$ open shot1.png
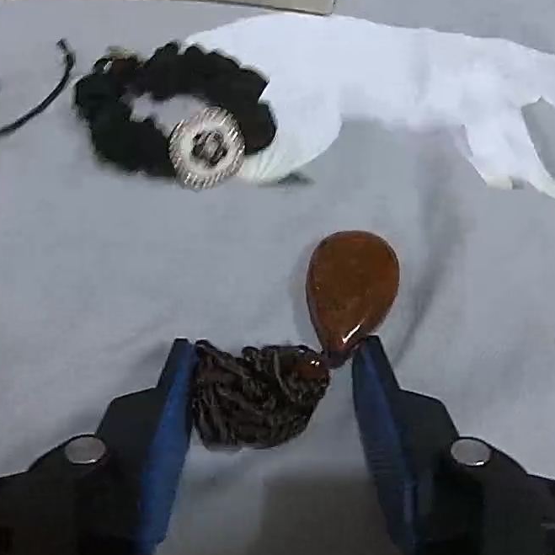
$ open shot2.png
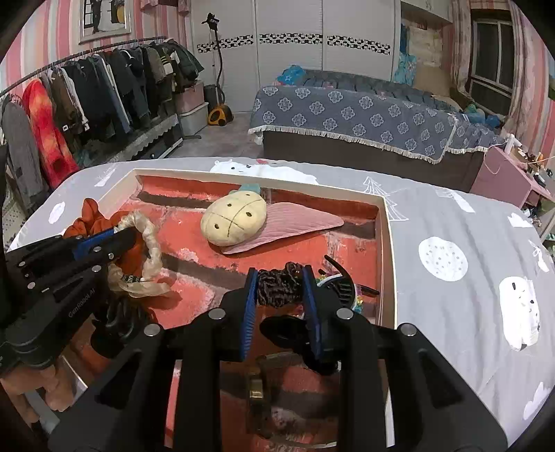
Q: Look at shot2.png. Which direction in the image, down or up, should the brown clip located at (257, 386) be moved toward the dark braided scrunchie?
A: Up
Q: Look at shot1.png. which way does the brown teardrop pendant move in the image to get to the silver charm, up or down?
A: Up
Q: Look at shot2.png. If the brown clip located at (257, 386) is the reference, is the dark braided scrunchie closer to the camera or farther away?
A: Farther
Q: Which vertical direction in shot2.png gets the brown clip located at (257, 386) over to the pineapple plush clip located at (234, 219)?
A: Up
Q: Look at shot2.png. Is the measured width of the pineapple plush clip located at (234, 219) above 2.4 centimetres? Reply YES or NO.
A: YES
